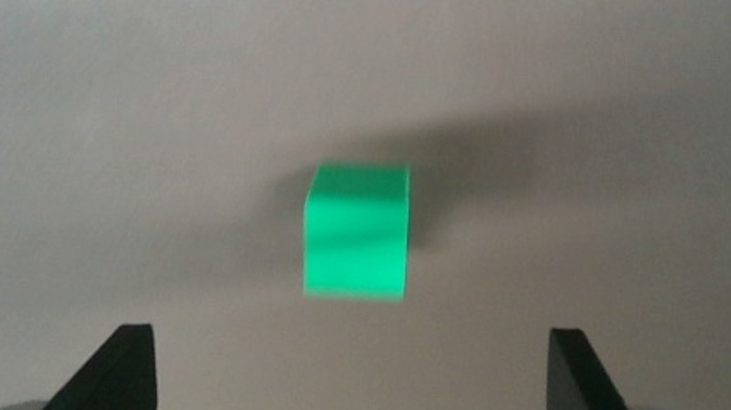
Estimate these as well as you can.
**Depth estimate for the green cube, please. (in m)**
Approx. 0.213 m

**Does the green cube measure less than 0.02 m from side to side?**
No

